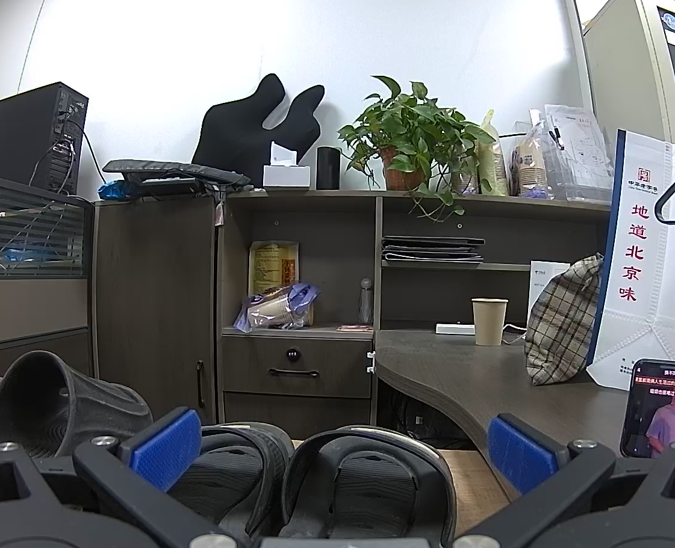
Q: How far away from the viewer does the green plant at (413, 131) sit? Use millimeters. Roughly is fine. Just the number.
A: 1072
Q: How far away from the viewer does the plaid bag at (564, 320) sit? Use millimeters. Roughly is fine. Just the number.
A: 538
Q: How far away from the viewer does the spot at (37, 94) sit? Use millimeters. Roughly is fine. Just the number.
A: 1214
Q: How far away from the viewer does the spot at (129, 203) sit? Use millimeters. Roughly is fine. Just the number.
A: 1166
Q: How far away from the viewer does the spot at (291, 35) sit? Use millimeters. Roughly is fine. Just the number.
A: 1493
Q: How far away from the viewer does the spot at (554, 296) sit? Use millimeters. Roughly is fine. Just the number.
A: 553
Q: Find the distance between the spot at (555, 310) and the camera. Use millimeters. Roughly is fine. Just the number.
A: 549
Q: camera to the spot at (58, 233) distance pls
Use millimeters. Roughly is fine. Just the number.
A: 1042
